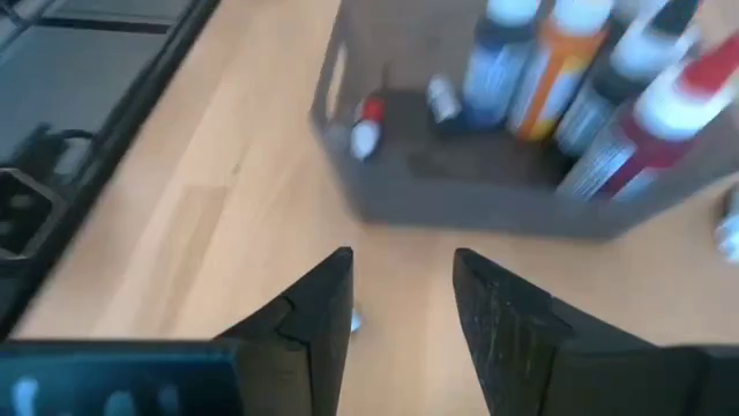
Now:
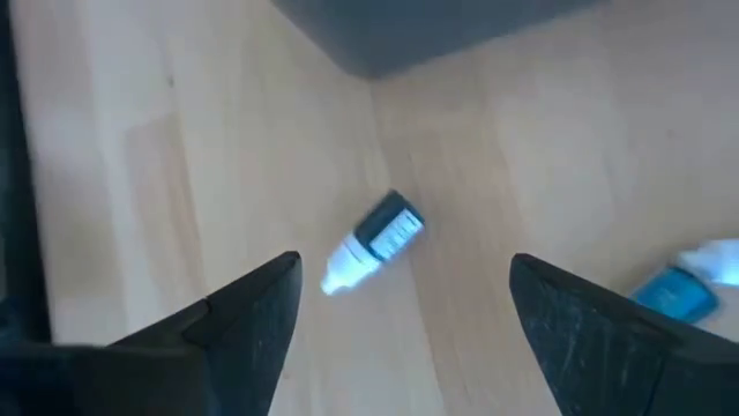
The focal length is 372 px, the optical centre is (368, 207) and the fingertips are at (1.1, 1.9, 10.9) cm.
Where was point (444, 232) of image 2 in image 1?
[374, 338]
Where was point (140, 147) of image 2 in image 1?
[191, 201]
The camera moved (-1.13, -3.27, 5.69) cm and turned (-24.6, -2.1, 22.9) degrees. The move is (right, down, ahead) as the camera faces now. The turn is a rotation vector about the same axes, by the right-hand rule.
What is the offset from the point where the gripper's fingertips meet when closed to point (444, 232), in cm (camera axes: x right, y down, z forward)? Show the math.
Match in image 1: (374, 338)
Lens distortion: small
Corrected for the turn = (374, 338) rotated by (24.6, 2.1, -22.9) degrees = (404, 163)
Shift in y = 163 - 232 = -69 px
Pixels from centre = 163 - 207 = -44 px
Depth = (focal length · move down - pixels from centre · move ahead) / shift = (372 · (-3.27) - (-44) · 5.69) / (-69) = (-1216.44 - (-250.36)) / (-69) = -966.08 / (-69) = 14.0 cm
Right of the camera = (x - centre x) · depth / focal length = (444 - 368) · 14.0 / 372 = 2.9 cm
Down from the camera = (y - centre y) · depth / focal length = (232 - 207) · 14.0 / 372 = 0.9 cm
From the fingertips = (right, down, depth) - fingertips = (2.9, 0.9, 14.0) - (1.1, 1.9, 10.9) = (1.8, -1.0, 3.1) cm
Between the fingers? no
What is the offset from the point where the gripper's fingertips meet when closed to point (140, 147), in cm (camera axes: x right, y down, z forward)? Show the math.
Match in image 1: (191, 201)
Lens distortion: small
Corrected for the turn = (191, 201) rotated by (24.6, 2.1, -22.9) degrees = (177, 110)
Shift in x = 177 - 140 = 37 px
Pixels from centre = 177 - 368 = -191 px
Depth = (focal length · move right - pixels from centre · move ahead) / shift = (372 · (-1.13) - (-191) · 5.69) / 37 = (-420.36 - (-1086.79)) / 37 = 666.43 / 37 = 18.0 cm
Right of the camera ≈ -11.2 cm
Down from the camera ≈ -3.0 cm
From the fingertips = (right, down, depth) - fingertips = (-11.2, -3.0, 18.0) - (1.1, 1.9, 10.9) = (-12.3, -4.9, 7.1) cm
Between the fingers? no
